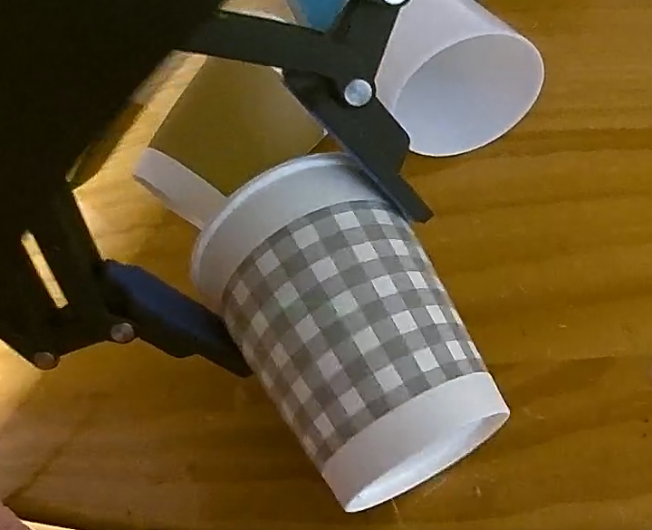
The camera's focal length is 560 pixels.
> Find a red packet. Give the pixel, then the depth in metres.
No red packet in view, so I can't say.
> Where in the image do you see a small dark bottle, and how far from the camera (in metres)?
I don't see the small dark bottle anywhere in the frame.
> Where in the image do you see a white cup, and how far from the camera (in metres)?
<462, 77>, 0.208m
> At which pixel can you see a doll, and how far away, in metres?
I can't find the doll in this picture.
